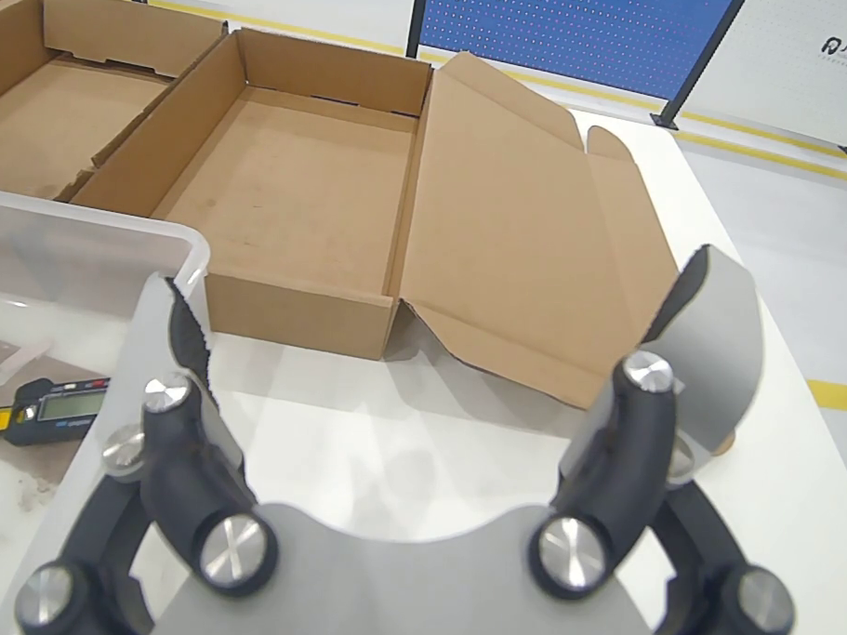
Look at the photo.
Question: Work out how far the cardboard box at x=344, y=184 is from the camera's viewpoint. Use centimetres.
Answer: 41.8 cm

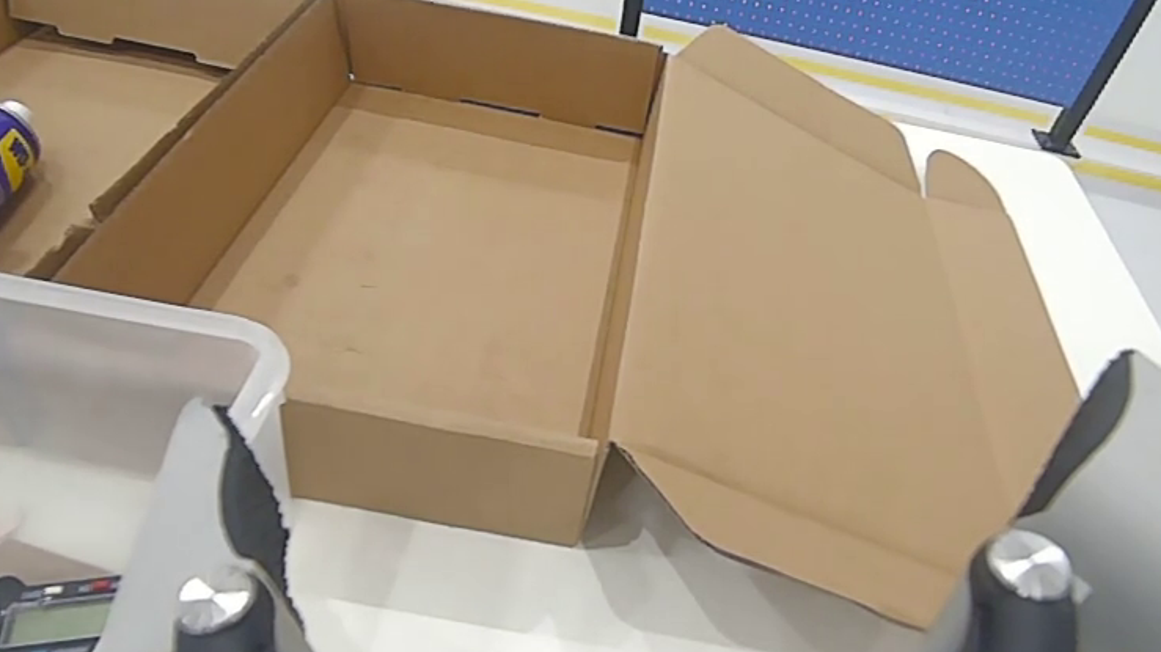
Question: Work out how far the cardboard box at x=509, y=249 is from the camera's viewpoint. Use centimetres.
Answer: 41.8 cm

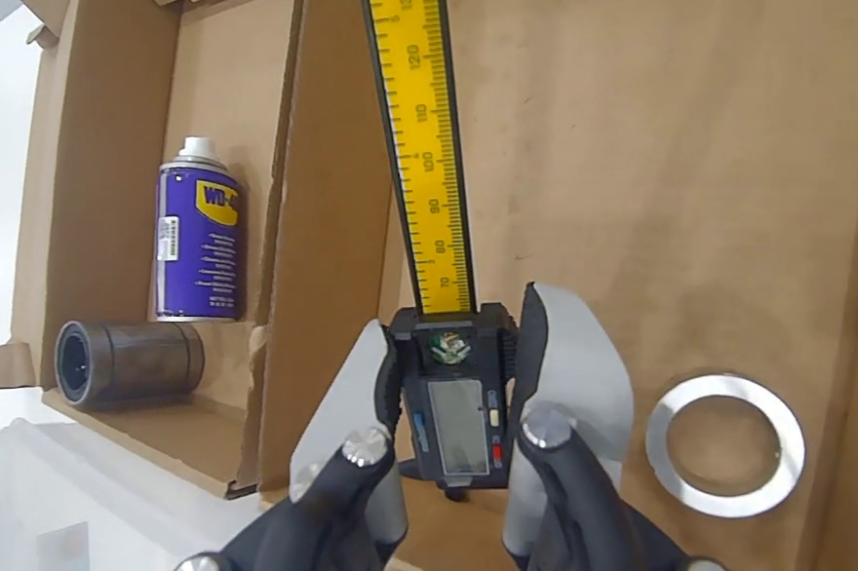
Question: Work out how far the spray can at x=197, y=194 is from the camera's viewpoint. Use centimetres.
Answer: 26.7 cm

